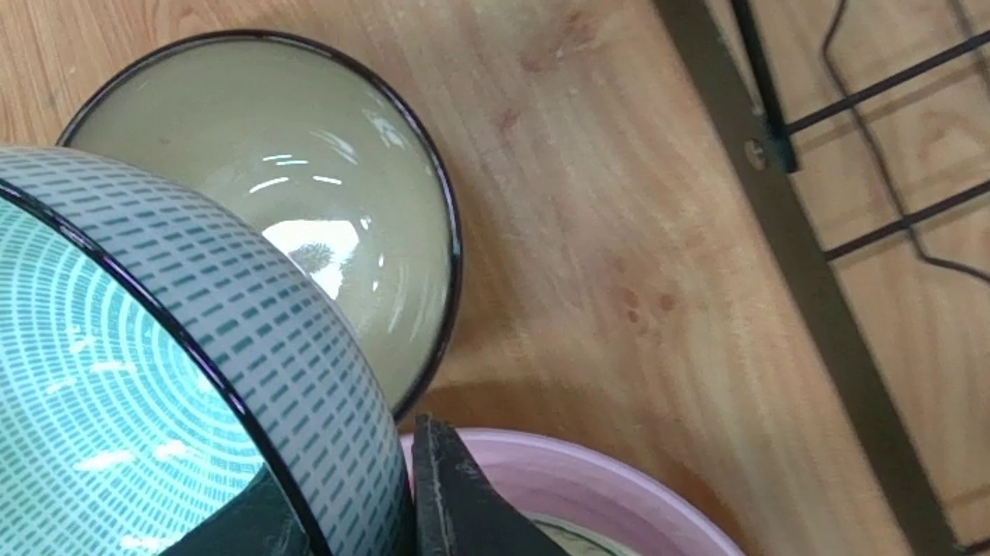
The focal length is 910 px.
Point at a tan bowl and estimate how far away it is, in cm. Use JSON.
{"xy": [326, 186], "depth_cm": 25.4}
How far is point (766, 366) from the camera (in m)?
0.281
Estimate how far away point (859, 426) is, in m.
0.275
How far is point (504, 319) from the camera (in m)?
0.300
